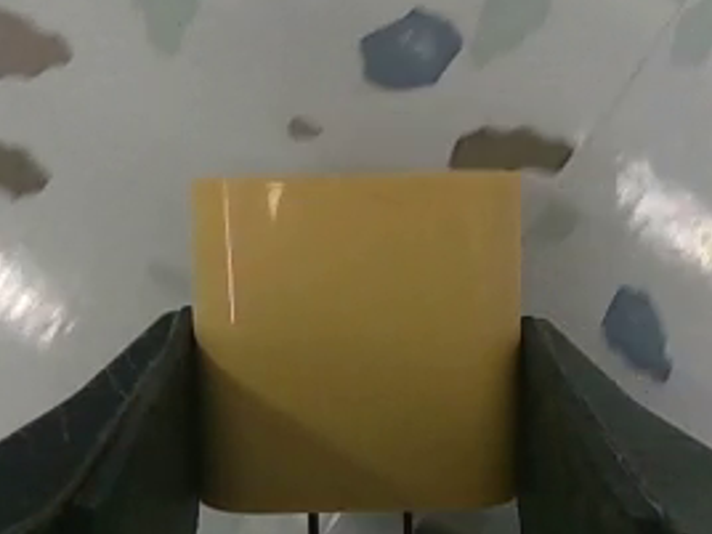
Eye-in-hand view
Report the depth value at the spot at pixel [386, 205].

Its depth is about 12.7 centimeters.

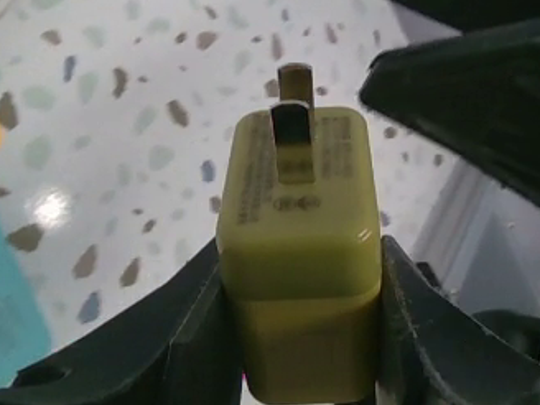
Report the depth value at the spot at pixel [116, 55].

Its depth is about 40.9 centimeters.

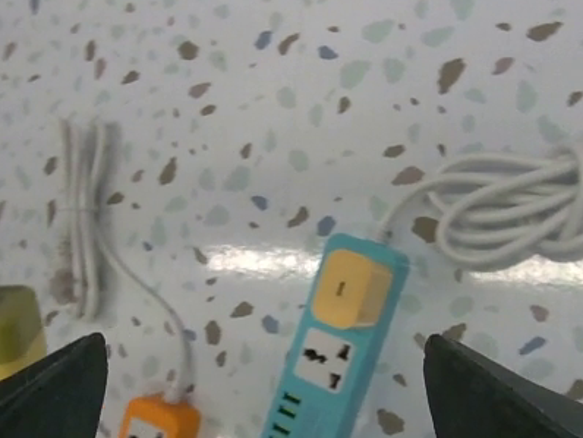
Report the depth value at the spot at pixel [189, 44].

Its depth is about 49.0 centimeters.

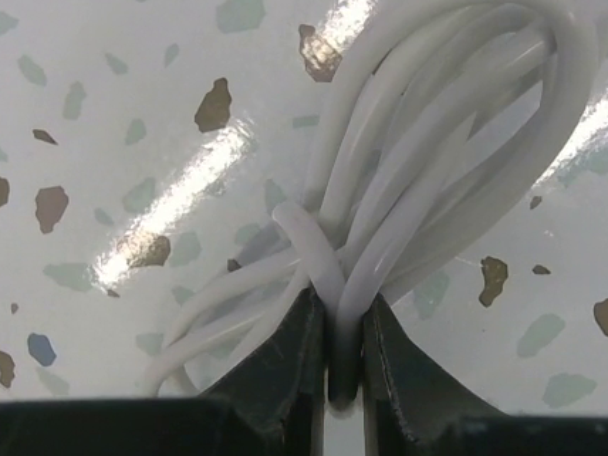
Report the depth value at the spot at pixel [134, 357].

Its depth is about 23.5 centimeters.

